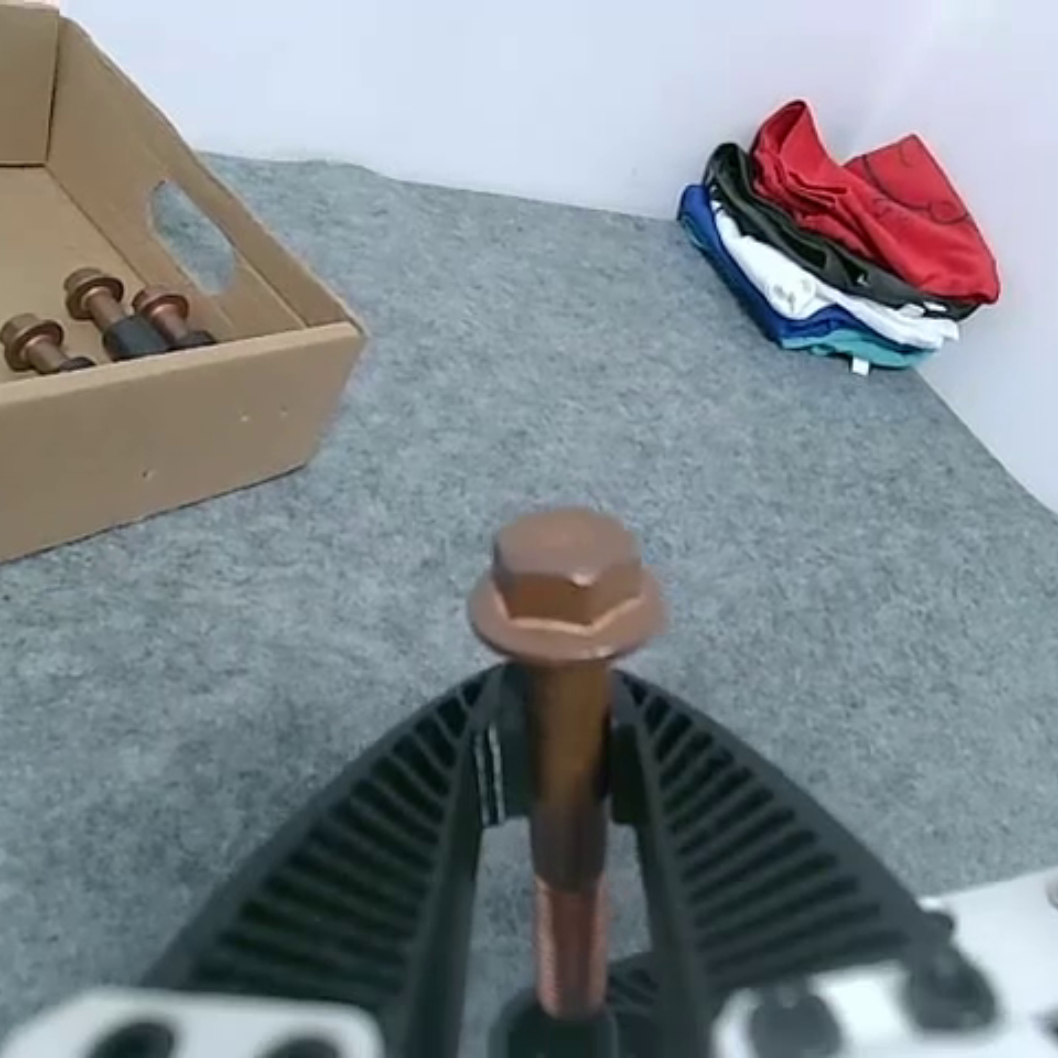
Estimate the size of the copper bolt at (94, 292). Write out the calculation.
Physical size: about 2.0 cm
Edge pixels: (93, 270), (98, 328)
Size in pixels = sqrt((98 - 93)^2 + (328 - 270)^2) = 58 px
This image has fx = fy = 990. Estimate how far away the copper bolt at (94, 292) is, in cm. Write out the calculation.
Depth = focal length * physical size / size in pixels = 990 * 2.0 / 58 = 34.1 cm
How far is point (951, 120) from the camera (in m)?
0.708
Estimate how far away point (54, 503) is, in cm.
28.7
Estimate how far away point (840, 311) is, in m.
0.650
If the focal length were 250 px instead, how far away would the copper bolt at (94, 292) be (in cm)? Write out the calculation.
Depth = focal length * physical size / size in pixels = 250 * 2.0 / 58 = 8.6 cm
